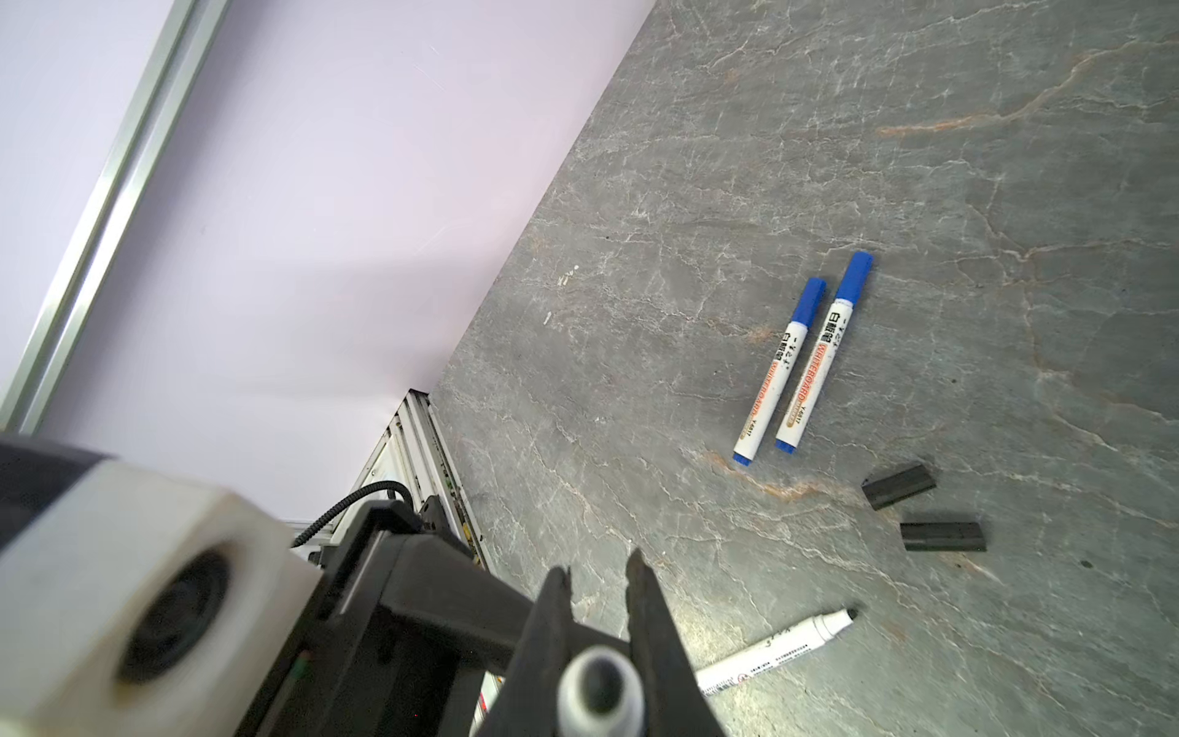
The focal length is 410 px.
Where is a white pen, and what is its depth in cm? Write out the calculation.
Pixel: (755, 425)
Opposite edges: (739, 462), (820, 278)
Size in the image = √((820 - 739)² + (462 - 278)²) = 201 px
Real size ≈ 13.7 cm
Distance = focal length × real size / size in the image = 410 × 13.7 / 201 = 27.9 cm
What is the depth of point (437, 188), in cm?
57.0
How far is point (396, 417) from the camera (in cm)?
70.3
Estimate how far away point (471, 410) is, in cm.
57.1
